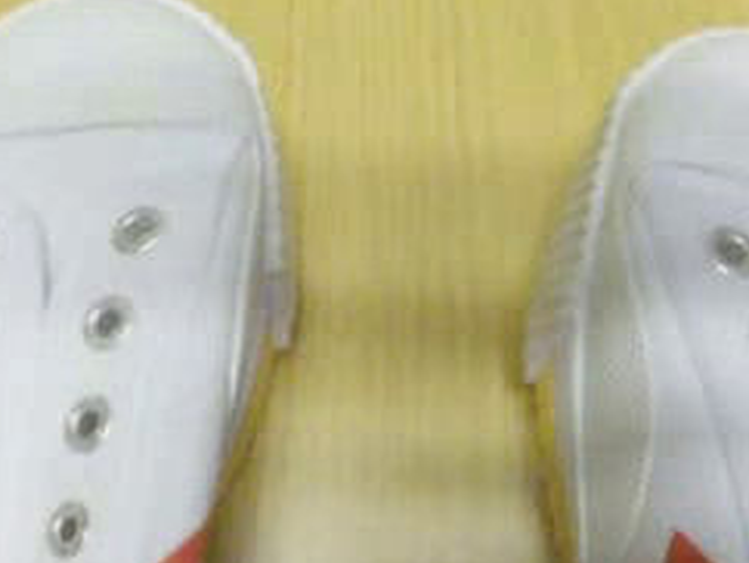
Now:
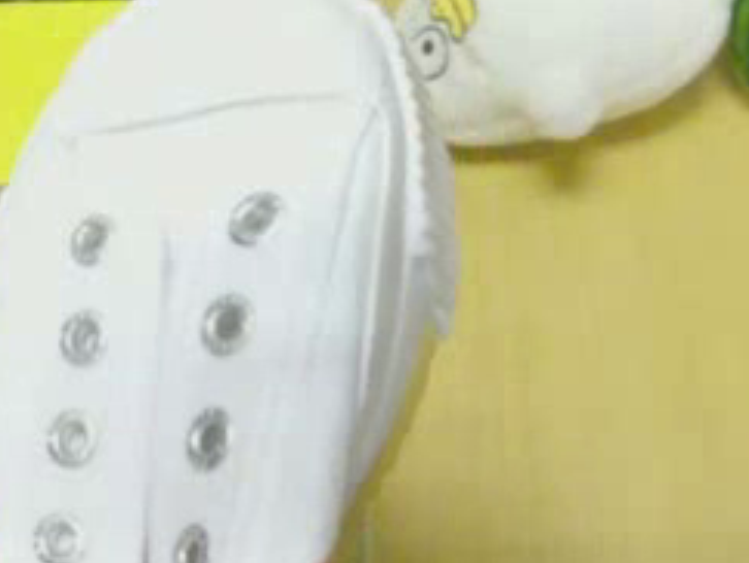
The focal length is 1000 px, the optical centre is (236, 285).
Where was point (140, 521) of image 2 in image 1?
moved
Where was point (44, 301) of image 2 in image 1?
moved
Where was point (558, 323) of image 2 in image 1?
out of view
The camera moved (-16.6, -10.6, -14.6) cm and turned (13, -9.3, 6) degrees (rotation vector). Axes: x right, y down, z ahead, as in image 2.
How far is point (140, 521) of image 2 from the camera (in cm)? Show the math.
In image 1: it moved, so can't triangulate
Depth ≈ 13.7 cm
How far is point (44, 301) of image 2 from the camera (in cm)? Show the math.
In image 1: it moved, so can't triangulate
Depth ≈ 15.6 cm
